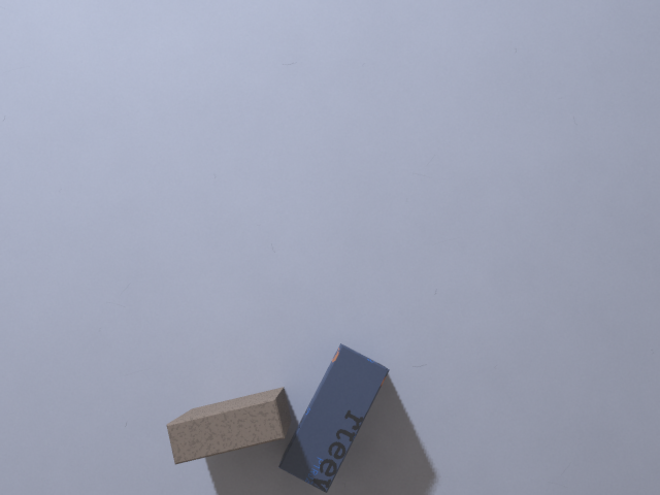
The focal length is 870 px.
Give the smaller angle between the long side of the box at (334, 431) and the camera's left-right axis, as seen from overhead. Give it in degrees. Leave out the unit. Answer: 62
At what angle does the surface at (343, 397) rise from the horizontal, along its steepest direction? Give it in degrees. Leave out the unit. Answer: 0
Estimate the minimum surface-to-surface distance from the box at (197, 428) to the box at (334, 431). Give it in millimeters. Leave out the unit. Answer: 5
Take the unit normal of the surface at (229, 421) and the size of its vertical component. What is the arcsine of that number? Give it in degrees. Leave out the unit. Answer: 90
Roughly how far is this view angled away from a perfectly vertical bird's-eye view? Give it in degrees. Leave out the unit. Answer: 5
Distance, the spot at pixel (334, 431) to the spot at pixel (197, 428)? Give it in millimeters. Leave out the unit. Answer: 79
